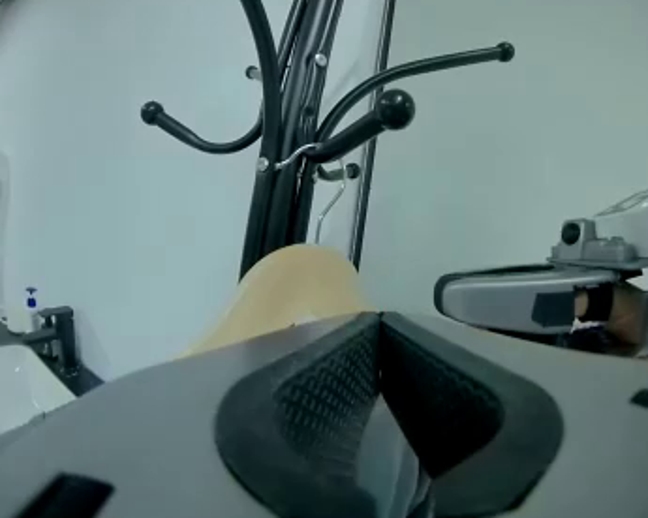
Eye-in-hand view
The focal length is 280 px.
Straight-line distance, the spot at <293, 229> to the spot at <489, 55> (inches)? Answer in a sentence.
The actual distance between the spot at <293, 229> and the spot at <489, 55> is close to 9.9 inches.
What's the 3D distance the spot at <262, 228> to the spot at <340, 107> (inches)? Reply in plain English.
Straight-line distance, the spot at <262, 228> to the spot at <340, 107>: 4.8 inches.
How far away from the viewer does the spot at <231, 2> sit (inches)? Answer in a sentence.
Measured from the camera, the spot at <231, 2> is 20.2 inches away.
Taking depth into account, what's the distance between the spot at <502, 244> and the spot at <600, 76> (inches)? Answer in a sentence.
Between the spot at <502, 244> and the spot at <600, 76>, the distance is 22.1 inches.
